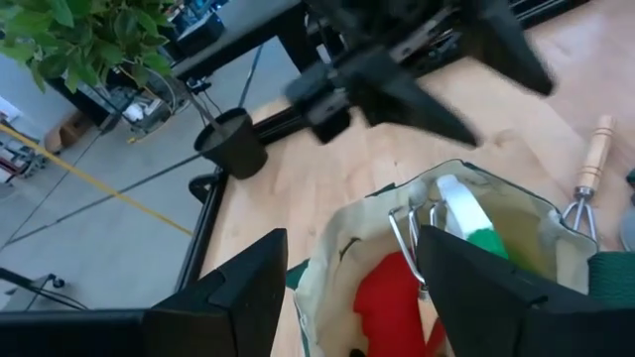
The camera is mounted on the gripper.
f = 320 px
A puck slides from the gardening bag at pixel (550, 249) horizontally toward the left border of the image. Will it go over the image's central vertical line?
Yes.
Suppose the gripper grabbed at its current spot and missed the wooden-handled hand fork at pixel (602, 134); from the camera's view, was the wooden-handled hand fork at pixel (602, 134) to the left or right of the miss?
Right.
